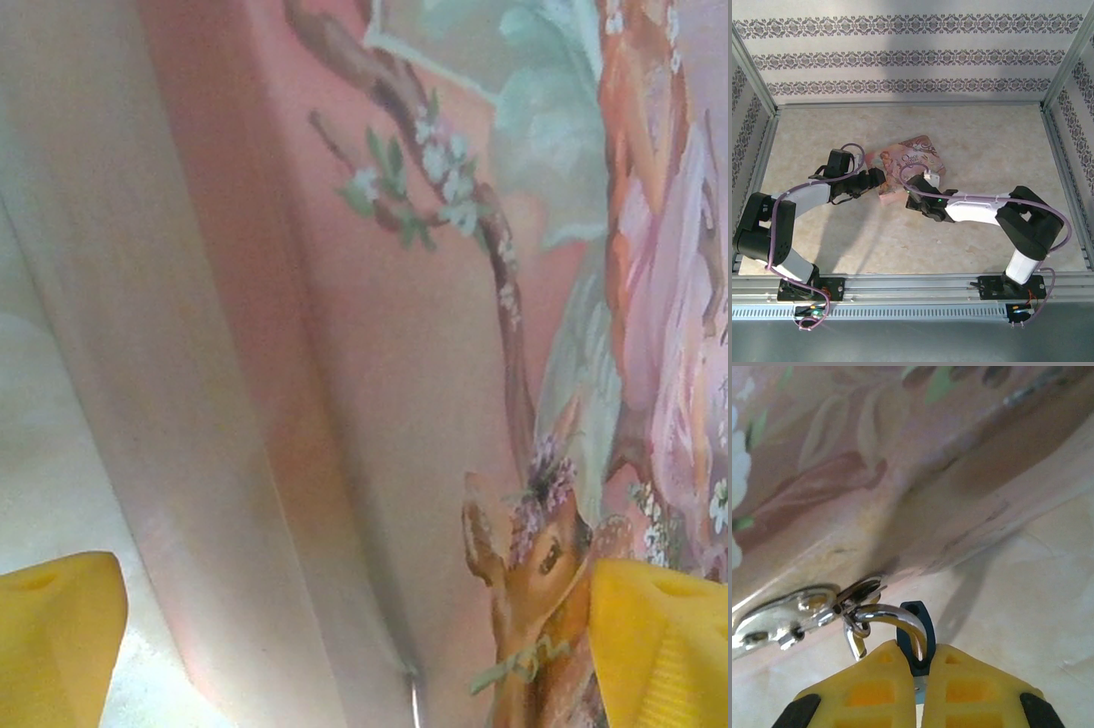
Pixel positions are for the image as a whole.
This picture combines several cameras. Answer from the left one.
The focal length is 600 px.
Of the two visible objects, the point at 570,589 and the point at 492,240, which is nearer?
the point at 492,240

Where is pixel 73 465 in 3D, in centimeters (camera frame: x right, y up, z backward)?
(-5.9, -2.0, -11.8)

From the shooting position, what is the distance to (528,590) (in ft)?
0.26

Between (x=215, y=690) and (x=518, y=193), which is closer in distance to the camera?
(x=518, y=193)

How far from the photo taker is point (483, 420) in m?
0.07

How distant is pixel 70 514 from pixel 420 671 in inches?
3.35

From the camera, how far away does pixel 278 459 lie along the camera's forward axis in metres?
0.06

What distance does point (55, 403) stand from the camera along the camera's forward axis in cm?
11.5

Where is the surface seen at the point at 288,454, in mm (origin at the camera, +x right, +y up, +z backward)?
(-8, -9, -61)

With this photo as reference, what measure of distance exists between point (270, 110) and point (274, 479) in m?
0.04

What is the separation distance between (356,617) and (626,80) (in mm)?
79

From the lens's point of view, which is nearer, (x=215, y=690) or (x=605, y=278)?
(x=605, y=278)

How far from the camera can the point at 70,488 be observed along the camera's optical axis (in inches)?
4.65

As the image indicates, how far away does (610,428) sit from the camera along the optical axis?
90mm

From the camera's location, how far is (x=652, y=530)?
0.350ft

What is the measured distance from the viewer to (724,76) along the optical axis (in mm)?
112
